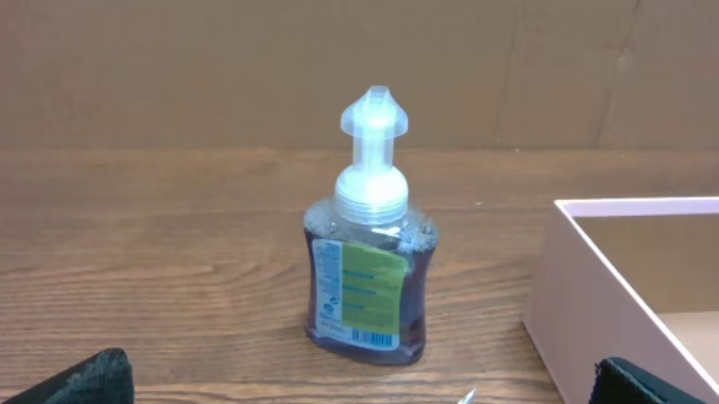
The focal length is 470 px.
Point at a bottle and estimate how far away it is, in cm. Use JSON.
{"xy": [372, 236], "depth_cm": 26.1}
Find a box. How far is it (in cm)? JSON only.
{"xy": [680, 285], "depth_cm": 34.4}
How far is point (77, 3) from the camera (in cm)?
50.8
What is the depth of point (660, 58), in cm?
58.7
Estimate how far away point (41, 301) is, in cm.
35.3
